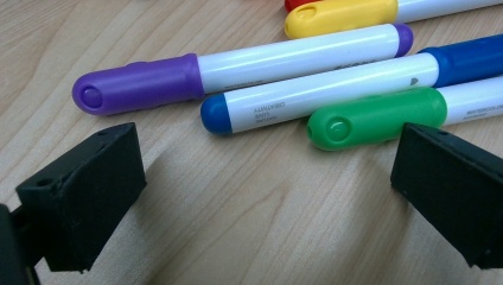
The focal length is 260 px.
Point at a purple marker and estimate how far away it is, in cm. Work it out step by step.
Location: (237, 74)
Endpoints: (73, 97), (408, 41)
Size in pixels = √((408 − 73)² + (97 − 41)²) = 340 px
True size ≈ 13.2 cm
Distance from the camera = focal length × true size / size in pixels = 260 × 13.2 / 340 = 10.1 cm
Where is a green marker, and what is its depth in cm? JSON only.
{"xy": [380, 116], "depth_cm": 8.8}
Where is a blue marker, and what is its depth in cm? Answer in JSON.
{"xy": [320, 94], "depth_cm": 9.4}
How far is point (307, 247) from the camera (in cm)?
8.8
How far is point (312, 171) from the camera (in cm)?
9.8
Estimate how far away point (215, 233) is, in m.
0.089
